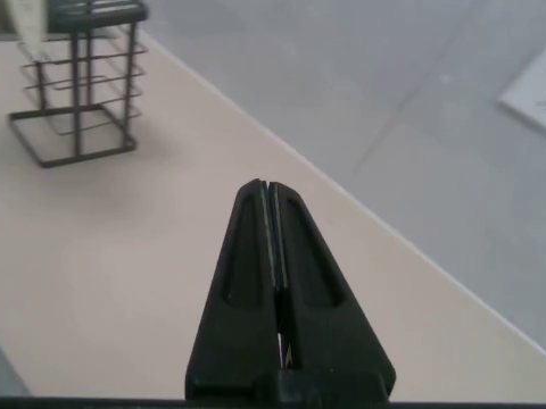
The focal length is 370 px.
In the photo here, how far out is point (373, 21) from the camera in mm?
594

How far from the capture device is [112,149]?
58.0cm

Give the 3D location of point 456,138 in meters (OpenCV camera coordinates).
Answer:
(0.281, -0.102, 0.592)

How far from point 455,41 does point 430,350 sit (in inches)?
17.88

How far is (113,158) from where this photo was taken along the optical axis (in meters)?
0.577

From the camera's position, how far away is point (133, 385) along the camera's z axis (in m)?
0.364

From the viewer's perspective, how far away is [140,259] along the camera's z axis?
0.471 meters

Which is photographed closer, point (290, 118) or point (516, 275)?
point (516, 275)

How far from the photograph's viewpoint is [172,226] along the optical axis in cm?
53.4

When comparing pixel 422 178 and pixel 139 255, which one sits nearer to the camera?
pixel 139 255

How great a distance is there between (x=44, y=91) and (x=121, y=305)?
39.1cm

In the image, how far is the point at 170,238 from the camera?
20.36 inches

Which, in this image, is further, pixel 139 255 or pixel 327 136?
pixel 327 136

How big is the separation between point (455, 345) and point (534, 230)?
0.690 ft

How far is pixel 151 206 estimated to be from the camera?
545 mm

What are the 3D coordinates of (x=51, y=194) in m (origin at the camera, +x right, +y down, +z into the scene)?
(-0.301, -0.013, 0.478)

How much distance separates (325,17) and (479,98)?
0.901 feet
